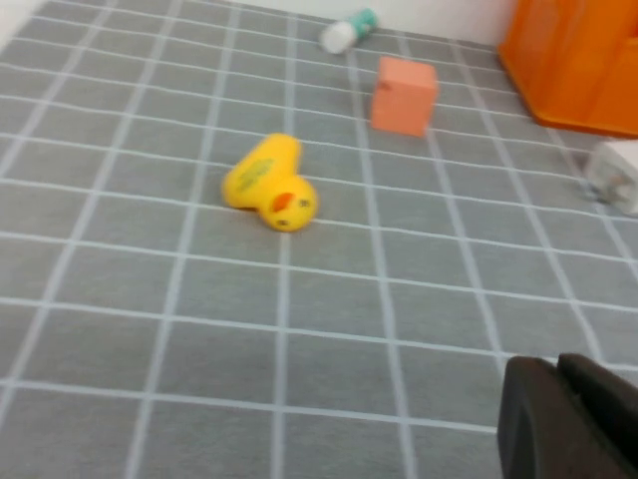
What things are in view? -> A yellow toy duck, a salmon block, a white-and-green cylinder, a large orange object, a white object and part of a dark gripper are in view.
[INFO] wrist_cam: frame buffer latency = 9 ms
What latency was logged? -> 9 ms
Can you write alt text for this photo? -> A yellow toy duck and several other objects sit on grey tiles, with a dark gripper tip in the corner.
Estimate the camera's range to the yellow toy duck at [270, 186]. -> The yellow toy duck at [270, 186] sits about 28.8 centimetres away.
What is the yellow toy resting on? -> The yellow toy is lying on a grey tiled surface.
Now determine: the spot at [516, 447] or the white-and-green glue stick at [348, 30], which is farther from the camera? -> The white-and-green glue stick at [348, 30] is farther.
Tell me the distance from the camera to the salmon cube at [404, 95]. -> I'd estimate 38.4 centimetres.
